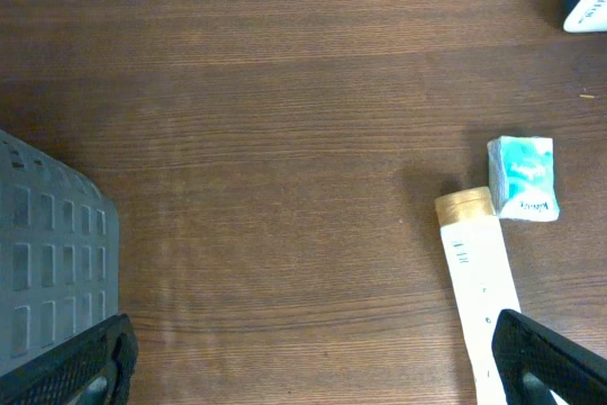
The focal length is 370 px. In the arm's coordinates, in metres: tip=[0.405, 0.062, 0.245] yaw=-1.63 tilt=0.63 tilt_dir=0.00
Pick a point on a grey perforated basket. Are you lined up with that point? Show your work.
Grey perforated basket: pixel (37, 218)
Where the gripper would land if lowered straight down: (327, 284)
Gap right in the image ≈ -0.177 m
Gap up in the image ≈ 0.044 m
Image right, in the arm's axes = (cos(yaw), sin(yaw)) = (cos(-1.63), sin(-1.63)) = (-0.059, -0.998)
Image up, in the arm's axes = (-sin(yaw), cos(yaw)) = (0.998, -0.059)
Move = gap right * image right + gap up * image up = -0.177 * (-0.059, -0.998) + 0.044 * (0.998, -0.059) = (0.054, 0.174) m
Goal = tip + move = (0.405, 0.062) + (0.054, 0.174) = (0.459, 0.236) m
Distance to move = sqrt(0.054^2 + 0.174^2) = 0.182 m
Lined up (within 0.02 m)? 0.182 >= 0.02, so no
